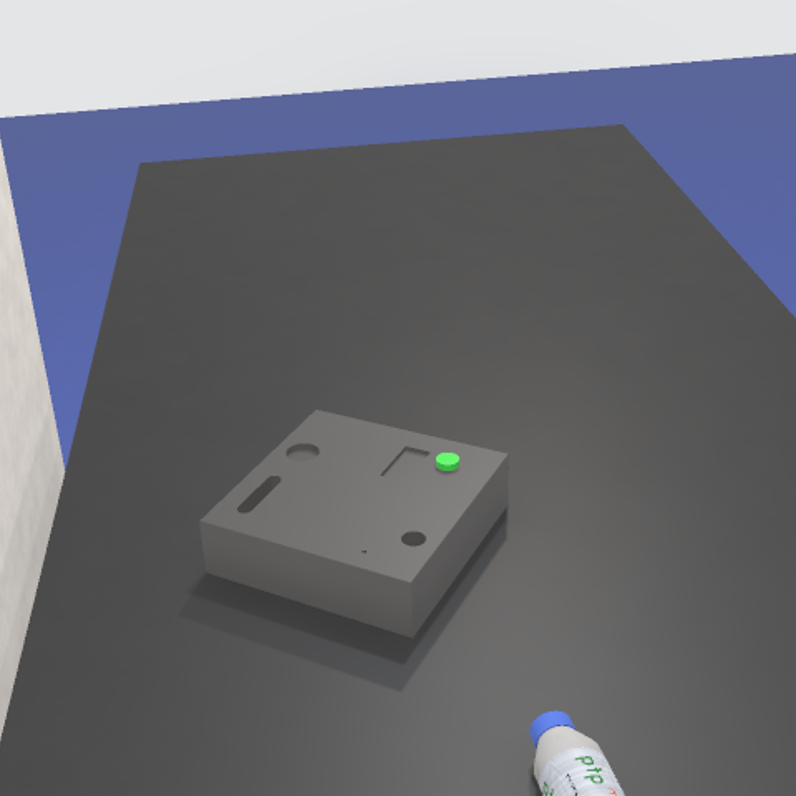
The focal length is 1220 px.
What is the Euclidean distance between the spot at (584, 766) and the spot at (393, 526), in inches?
11.0
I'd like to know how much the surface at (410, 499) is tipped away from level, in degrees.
0
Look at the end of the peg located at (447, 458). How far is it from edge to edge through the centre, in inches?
0.8
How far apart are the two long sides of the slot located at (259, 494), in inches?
0.5
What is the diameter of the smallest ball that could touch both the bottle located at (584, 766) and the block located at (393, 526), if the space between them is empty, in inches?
5.8
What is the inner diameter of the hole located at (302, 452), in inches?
1.2
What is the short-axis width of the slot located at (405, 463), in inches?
1.0
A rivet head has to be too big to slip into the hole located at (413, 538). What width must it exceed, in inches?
0.8
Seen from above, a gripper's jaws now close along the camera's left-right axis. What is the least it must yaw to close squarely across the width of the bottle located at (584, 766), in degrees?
13
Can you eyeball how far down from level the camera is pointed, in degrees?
30
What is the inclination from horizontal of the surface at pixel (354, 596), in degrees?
90
